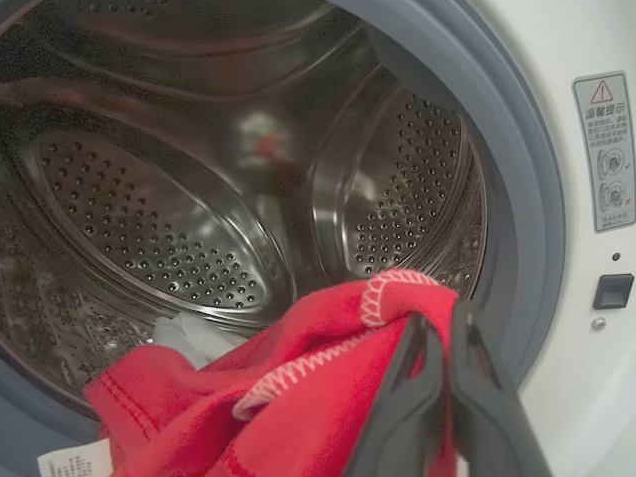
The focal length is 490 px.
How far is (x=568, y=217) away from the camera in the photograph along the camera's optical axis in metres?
0.236

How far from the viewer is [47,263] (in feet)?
2.000

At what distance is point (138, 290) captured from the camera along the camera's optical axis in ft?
2.213

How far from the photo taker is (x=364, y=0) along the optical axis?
0.192m

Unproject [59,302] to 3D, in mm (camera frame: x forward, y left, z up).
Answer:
(586, 266, -70)

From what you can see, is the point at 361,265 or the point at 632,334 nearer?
the point at 632,334

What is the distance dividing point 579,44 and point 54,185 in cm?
58.2

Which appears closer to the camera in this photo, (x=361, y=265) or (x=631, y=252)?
(x=631, y=252)

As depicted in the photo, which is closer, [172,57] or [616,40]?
[616,40]

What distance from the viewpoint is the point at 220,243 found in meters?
0.649

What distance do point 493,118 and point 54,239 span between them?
567 millimetres

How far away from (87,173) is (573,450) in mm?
573

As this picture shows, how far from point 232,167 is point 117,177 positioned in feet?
0.416

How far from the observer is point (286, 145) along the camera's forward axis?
59.3 cm

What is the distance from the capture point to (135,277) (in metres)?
0.671

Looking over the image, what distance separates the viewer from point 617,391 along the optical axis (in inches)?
11.02

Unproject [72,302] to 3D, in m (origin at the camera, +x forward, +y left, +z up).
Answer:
(0.605, 0.261, -0.072)

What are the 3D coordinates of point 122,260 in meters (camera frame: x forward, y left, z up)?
(0.663, 0.229, -0.029)

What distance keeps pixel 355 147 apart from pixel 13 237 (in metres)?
0.362

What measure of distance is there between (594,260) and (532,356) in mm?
69

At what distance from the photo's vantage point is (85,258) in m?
0.658
